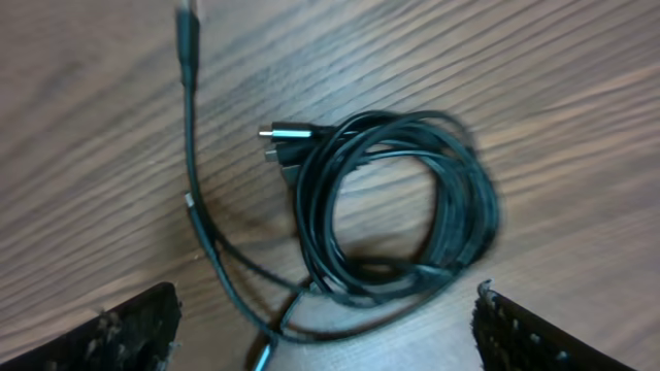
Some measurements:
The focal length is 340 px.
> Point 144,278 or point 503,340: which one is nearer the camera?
Point 503,340, by the look of it.
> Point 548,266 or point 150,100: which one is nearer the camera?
Point 150,100, by the look of it.
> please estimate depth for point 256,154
Roughly 19.0cm.
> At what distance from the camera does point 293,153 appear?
Maybe 18.8cm.
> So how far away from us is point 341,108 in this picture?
Roughly 19.3cm.
